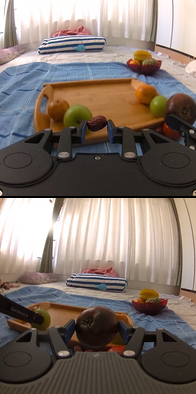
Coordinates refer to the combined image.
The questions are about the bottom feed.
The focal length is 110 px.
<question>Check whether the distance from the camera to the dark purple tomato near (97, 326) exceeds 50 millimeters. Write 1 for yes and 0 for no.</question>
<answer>1</answer>
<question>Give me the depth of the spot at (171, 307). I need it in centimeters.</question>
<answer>66.7 centimeters</answer>
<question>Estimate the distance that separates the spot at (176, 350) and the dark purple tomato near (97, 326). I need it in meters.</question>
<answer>0.085 meters</answer>
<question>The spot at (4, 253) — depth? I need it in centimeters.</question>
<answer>94.1 centimeters</answer>
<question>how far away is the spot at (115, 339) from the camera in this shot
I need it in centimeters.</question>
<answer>23.6 centimeters</answer>
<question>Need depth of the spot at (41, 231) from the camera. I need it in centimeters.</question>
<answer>151.3 centimeters</answer>
